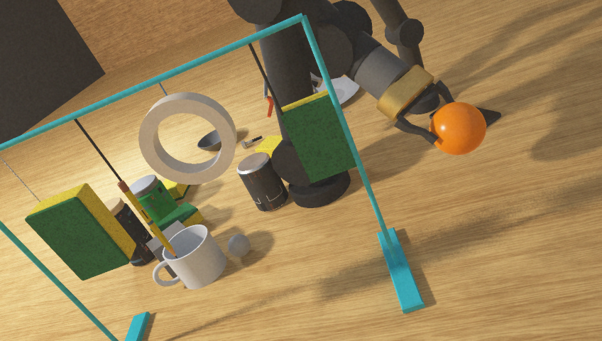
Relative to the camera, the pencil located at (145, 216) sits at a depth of 0.536m.
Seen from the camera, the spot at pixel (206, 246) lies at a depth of 0.742m.
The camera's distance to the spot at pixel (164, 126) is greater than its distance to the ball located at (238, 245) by 0.952m.
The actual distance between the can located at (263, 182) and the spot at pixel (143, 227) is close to 0.285m.
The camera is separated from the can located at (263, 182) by 0.835m.
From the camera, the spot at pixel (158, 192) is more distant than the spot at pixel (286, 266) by 0.273m.
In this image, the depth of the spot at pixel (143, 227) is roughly 0.889m.
